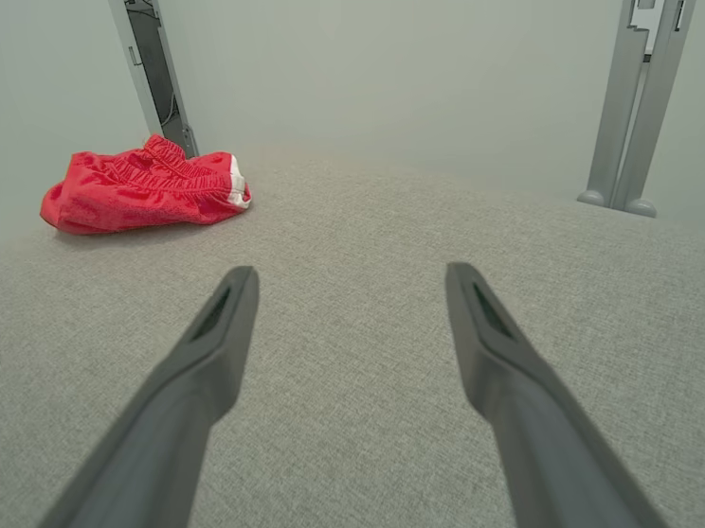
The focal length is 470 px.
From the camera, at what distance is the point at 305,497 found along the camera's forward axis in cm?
21.4

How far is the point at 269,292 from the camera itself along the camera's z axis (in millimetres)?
333

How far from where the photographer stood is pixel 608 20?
59.7cm

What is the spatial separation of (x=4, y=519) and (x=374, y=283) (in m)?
0.25

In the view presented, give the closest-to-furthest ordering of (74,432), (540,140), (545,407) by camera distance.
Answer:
1. (545,407)
2. (74,432)
3. (540,140)

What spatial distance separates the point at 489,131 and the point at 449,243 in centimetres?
47.4

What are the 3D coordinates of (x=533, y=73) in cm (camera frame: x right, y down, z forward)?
(26.6, -28.0, 68.3)

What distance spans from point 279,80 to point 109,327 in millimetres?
794

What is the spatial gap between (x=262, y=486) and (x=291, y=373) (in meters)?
0.07

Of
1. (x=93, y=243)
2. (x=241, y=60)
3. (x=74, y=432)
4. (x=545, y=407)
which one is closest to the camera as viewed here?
(x=545, y=407)

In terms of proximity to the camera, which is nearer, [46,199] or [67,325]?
[67,325]

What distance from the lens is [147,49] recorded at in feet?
3.67

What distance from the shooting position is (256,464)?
230 millimetres

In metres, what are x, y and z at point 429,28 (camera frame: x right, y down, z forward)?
(0.124, -0.378, 0.739)

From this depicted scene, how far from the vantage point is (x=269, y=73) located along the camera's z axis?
988 mm

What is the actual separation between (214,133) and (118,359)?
101.7 centimetres

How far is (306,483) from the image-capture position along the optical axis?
22.0 centimetres

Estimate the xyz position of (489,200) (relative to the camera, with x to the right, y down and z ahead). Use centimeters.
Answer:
(12.7, -6.0, 43.9)

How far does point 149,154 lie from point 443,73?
517 mm

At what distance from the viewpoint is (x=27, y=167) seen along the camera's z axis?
0.82 metres

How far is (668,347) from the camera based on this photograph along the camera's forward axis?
0.26 meters

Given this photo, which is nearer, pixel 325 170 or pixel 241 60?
pixel 325 170

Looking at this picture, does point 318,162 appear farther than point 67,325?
Yes
